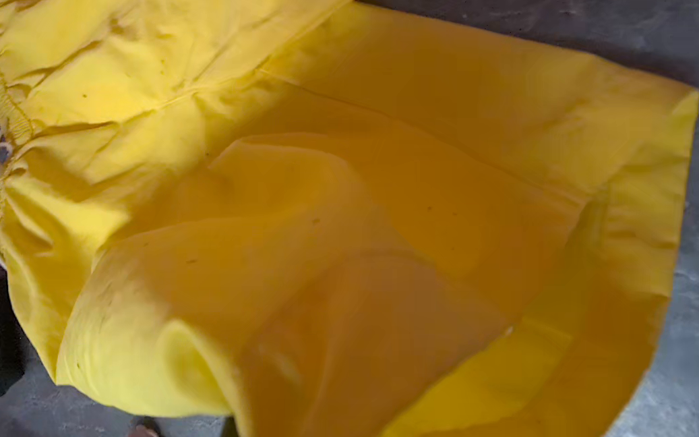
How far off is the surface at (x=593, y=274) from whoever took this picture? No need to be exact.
23 centimetres.
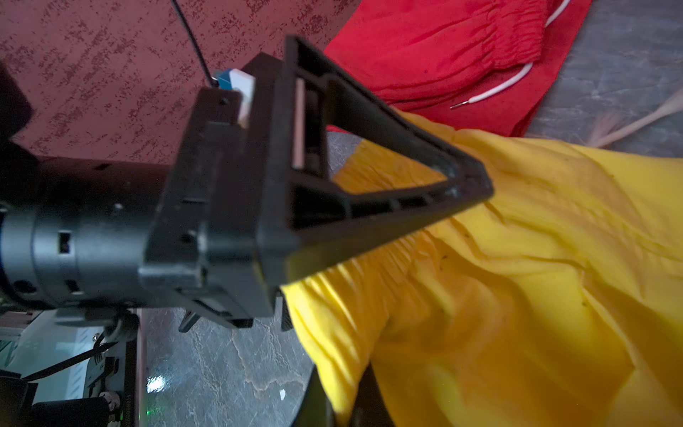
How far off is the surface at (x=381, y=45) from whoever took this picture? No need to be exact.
28 centimetres.
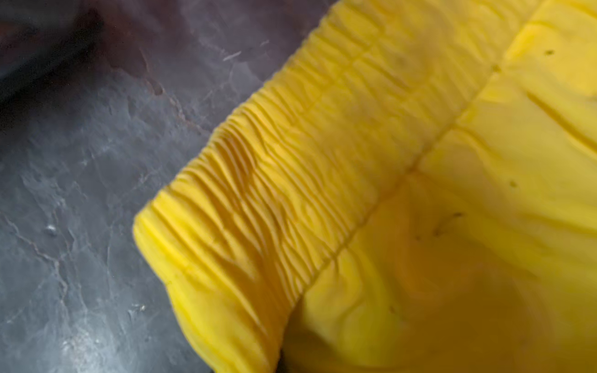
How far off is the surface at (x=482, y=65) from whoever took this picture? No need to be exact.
14 centimetres.
